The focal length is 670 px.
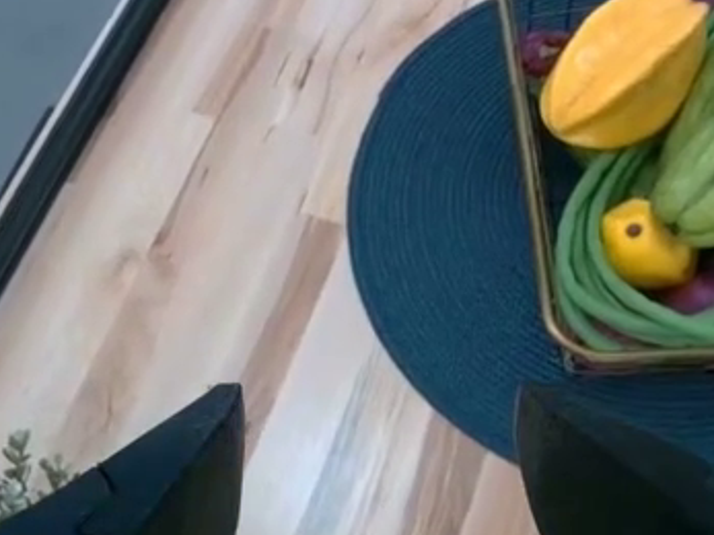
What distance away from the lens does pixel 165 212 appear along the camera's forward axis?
1.598ft

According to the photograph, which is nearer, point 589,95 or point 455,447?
point 589,95

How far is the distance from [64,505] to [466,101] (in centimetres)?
46.3

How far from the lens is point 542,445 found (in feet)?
0.32

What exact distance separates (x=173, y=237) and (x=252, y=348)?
10.7 centimetres

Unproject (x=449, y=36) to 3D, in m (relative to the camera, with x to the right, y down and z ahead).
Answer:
(0.069, -0.175, 0.517)

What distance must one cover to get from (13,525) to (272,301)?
1.282ft

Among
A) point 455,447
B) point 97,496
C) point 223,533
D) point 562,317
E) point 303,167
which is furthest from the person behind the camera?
point 303,167

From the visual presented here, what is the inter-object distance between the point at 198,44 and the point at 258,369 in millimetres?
284

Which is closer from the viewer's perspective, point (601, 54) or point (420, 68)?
point (601, 54)

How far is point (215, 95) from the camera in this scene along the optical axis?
1.723ft

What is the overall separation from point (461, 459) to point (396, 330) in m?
0.09

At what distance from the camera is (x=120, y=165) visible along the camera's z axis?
1.671ft

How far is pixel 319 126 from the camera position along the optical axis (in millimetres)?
500

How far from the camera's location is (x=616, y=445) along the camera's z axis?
8.1 cm

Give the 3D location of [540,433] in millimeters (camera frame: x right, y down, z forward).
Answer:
(26, 24, 97)

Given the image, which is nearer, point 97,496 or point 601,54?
point 97,496

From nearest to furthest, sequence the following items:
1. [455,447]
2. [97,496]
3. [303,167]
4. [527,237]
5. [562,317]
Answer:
1. [97,496]
2. [562,317]
3. [455,447]
4. [527,237]
5. [303,167]

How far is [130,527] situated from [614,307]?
0.30 meters

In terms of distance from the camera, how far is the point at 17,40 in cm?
178.4

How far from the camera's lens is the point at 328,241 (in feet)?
1.51

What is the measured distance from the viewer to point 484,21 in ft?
1.70

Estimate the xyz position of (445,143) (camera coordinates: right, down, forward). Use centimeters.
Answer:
(6.2, -8.8, 47.9)
